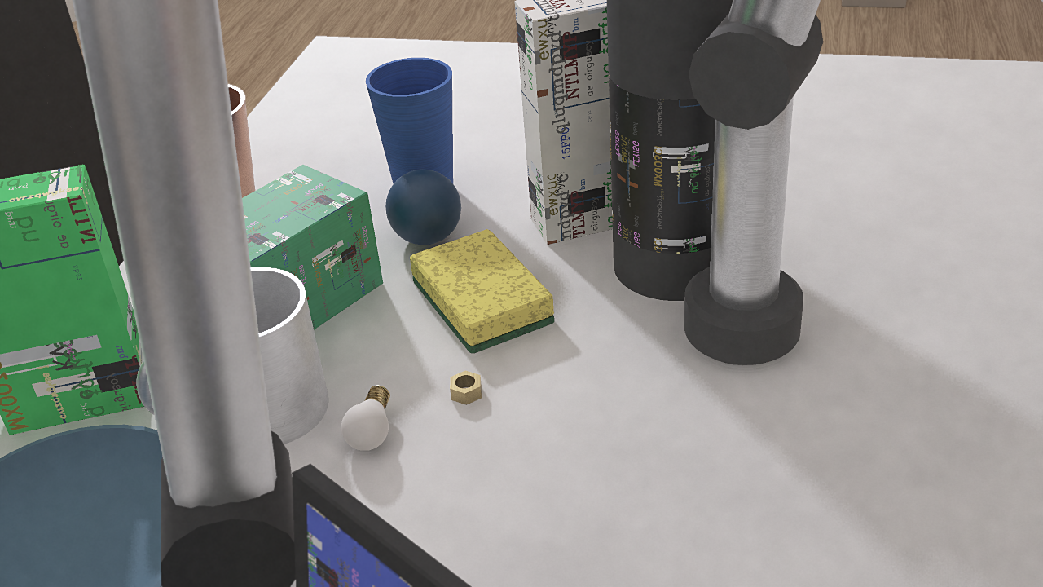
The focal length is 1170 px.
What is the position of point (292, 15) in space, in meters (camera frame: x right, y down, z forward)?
(-0.724, -0.875, 3.684)

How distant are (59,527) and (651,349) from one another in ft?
1.241

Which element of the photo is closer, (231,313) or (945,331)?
(231,313)

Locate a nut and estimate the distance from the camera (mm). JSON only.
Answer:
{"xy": [463, 392], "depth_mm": 734}

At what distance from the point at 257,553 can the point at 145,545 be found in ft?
0.735

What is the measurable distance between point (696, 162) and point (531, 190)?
0.171 metres

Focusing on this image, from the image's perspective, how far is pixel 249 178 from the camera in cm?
90.7

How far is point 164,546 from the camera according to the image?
45.8 cm

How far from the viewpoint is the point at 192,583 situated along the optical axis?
1.525ft

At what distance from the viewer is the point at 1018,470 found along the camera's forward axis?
0.663 metres

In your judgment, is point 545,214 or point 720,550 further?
point 545,214

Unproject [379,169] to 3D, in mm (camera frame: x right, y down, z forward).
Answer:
(-120, -105, 986)

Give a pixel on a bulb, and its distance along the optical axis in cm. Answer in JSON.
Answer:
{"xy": [367, 421], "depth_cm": 69.6}

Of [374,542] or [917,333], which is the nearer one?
[374,542]

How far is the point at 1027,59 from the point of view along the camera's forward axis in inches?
122.30

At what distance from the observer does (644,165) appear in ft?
2.478

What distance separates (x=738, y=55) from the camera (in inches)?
24.81

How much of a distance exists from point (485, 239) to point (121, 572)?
13.42 inches

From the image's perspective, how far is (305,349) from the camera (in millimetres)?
704
